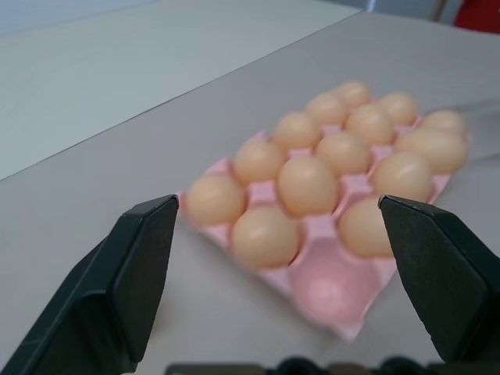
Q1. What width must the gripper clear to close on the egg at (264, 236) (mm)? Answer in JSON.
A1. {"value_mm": 39}

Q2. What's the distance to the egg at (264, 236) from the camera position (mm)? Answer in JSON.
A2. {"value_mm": 163}

